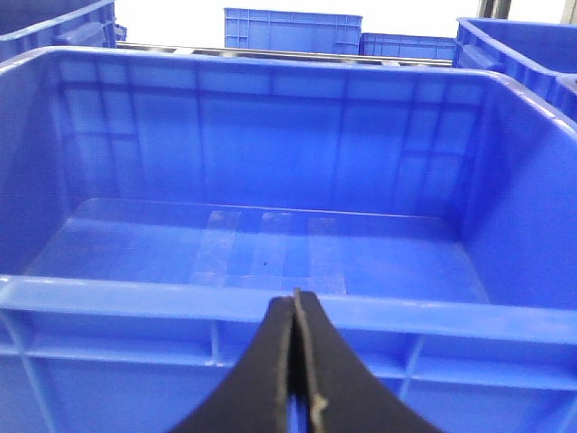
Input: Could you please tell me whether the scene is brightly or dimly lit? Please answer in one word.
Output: Brightly
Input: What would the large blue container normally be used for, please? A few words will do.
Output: Holding or storing items
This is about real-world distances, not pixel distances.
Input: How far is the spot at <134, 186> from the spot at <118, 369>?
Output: 0.307 meters
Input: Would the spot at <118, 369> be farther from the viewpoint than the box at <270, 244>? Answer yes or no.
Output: No
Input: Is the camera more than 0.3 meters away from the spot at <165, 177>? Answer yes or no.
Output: Yes
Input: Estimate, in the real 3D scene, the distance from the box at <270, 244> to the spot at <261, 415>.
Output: 0.344 meters
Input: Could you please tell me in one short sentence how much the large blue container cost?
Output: I'm afraid I can't tell its price from the photo.
